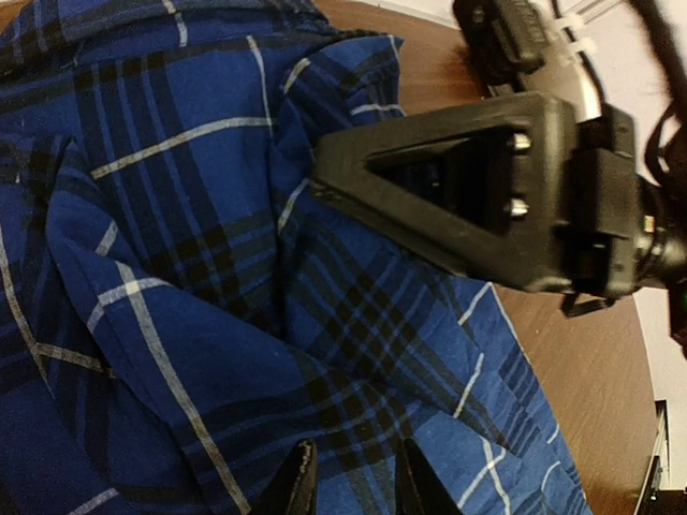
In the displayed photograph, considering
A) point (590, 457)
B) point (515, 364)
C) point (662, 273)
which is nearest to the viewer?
point (662, 273)

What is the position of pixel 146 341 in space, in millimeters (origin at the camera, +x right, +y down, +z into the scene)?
(-60, 22, 92)

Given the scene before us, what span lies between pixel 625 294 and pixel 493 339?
0.111 m

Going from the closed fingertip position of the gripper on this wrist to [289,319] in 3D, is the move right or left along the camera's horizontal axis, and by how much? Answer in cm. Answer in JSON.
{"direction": "left", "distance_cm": 2.5}

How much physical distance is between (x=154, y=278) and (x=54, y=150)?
67 mm

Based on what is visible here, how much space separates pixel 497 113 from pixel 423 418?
0.379ft

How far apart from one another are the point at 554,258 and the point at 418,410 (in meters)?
0.078

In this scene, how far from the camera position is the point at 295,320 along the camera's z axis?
131 mm

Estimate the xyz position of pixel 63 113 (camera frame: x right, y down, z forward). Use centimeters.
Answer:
(-11.0, -5.9, 9.8)

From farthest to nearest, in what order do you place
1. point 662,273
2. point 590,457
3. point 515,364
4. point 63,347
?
point 590,457
point 515,364
point 662,273
point 63,347

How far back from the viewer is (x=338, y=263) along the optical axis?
144 mm

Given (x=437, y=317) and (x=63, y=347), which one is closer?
(x=63, y=347)

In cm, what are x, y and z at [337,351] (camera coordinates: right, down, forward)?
(-0.6, 3.2, 13.7)

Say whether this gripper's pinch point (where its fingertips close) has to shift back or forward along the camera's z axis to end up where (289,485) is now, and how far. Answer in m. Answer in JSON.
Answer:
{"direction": "back", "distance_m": 0.025}

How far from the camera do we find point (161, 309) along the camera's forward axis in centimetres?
9.6

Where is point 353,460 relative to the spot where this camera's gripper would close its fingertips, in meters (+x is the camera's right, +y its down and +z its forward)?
(-0.001, 0.014, 0.020)

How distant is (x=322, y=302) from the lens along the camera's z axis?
0.138 m

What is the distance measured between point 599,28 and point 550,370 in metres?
0.545

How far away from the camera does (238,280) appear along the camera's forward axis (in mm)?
123

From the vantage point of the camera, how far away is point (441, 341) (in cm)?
16.5

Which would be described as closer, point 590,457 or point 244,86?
point 244,86

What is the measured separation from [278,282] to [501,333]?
0.461 feet

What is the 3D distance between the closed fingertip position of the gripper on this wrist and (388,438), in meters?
0.033

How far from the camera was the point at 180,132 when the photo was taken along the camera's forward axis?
121 millimetres

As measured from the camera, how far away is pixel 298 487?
68mm

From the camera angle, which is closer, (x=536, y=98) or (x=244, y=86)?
(x=536, y=98)

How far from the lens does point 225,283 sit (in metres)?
0.121
